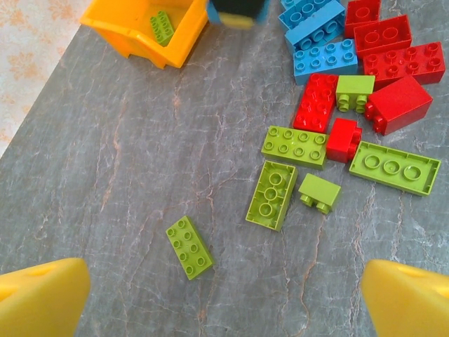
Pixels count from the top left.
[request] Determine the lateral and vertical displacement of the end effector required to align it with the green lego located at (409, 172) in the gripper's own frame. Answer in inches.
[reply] Aligning the claw with the green lego located at (409, 172) in the gripper frame takes 6.3 inches right and 1.4 inches down.
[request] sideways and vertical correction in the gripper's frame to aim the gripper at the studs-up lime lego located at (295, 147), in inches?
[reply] It's 2.8 inches right and 1.1 inches down in the gripper's frame.
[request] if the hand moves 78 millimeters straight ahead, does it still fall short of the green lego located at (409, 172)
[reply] yes
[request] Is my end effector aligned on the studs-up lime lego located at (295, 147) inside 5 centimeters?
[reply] no
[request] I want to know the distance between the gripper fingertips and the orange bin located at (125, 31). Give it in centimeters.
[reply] 36.0 centimeters, roughly.
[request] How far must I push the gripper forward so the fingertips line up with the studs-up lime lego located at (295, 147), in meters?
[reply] Something like 0.191 meters.
